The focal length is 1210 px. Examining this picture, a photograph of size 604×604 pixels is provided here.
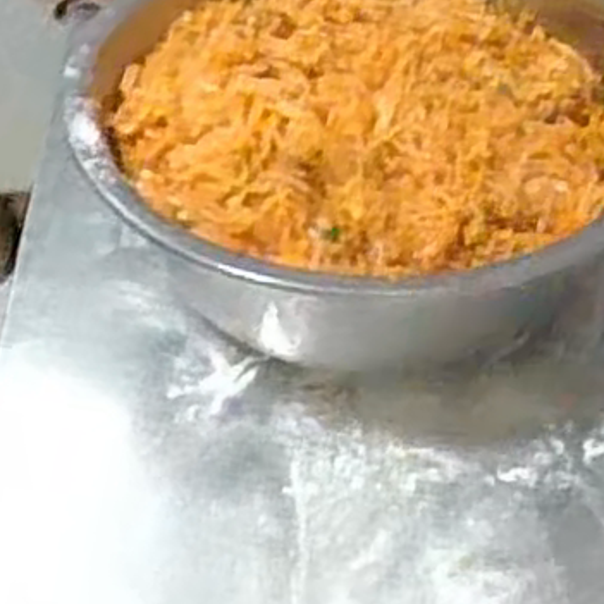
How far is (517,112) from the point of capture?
1.954ft

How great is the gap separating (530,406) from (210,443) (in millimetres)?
148

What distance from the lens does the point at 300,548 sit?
0.514m

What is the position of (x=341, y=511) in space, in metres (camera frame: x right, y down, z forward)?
(0.017, 0.089, 0.524)

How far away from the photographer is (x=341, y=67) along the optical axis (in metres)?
0.583

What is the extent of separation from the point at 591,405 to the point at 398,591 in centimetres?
13.2

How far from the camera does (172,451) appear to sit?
1.818 ft

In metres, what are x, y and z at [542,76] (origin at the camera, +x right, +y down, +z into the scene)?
(0.128, -0.120, 0.628)

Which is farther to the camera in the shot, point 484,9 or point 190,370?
point 484,9

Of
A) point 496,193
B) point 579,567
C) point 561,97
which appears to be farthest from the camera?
point 561,97

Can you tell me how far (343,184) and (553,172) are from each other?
0.356ft

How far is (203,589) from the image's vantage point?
1.667 ft

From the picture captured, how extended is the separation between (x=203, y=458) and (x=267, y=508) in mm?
41

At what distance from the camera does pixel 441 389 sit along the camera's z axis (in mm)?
567

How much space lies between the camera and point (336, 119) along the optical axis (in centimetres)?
55.4

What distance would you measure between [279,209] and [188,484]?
0.415 ft

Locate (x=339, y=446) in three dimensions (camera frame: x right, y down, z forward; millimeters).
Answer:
(17, 64, 548)

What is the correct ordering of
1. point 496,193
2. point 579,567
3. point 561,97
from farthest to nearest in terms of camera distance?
point 561,97 > point 496,193 > point 579,567

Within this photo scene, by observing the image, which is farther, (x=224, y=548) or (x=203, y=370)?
(x=203, y=370)

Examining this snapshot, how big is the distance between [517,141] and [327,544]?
212 millimetres

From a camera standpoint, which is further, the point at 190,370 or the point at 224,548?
the point at 190,370

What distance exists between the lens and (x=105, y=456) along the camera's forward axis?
0.560 m

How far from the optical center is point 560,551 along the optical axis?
1.666ft
